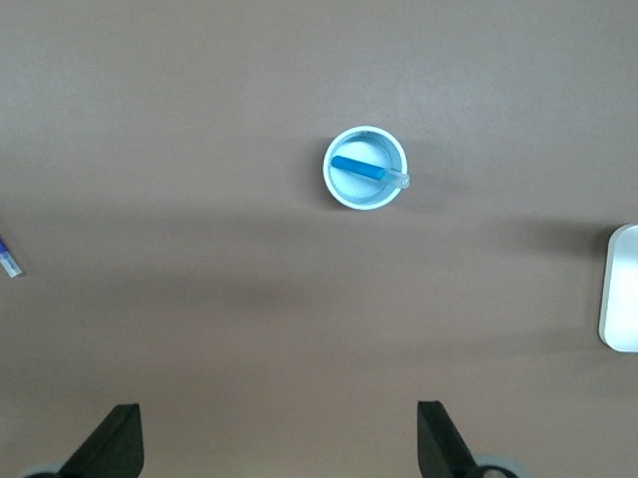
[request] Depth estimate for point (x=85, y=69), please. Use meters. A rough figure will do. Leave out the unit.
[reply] 0.59
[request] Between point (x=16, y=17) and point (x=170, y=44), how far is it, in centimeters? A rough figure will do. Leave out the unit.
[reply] 20
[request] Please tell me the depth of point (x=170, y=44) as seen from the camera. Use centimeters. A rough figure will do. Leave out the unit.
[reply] 58
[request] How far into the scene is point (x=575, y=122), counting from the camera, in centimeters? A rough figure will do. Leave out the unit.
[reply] 58
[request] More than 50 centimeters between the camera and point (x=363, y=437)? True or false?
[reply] true
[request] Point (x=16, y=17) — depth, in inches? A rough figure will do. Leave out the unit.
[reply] 23
